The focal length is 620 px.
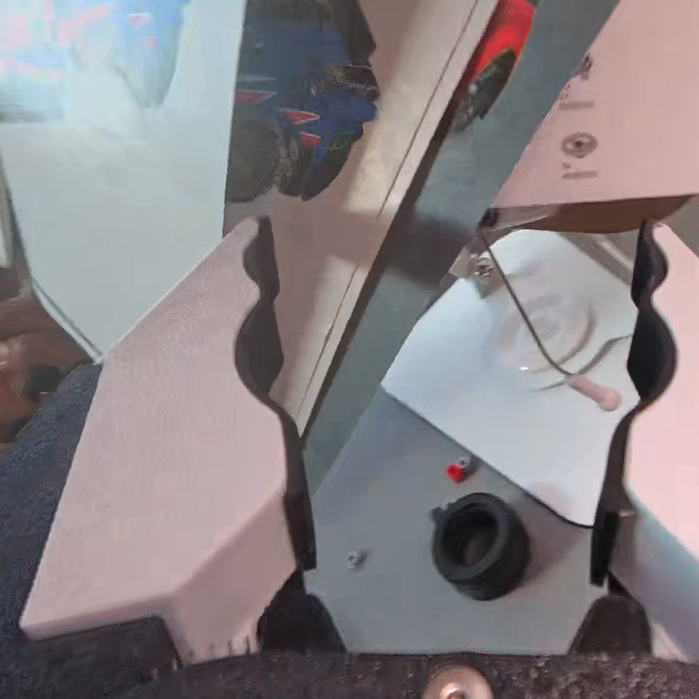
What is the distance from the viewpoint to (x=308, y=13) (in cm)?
11.6

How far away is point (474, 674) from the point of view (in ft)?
0.179

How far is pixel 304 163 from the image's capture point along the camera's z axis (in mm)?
132

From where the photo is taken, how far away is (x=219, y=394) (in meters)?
0.090

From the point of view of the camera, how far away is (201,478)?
0.261ft

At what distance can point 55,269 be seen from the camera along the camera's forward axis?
19.8 centimetres
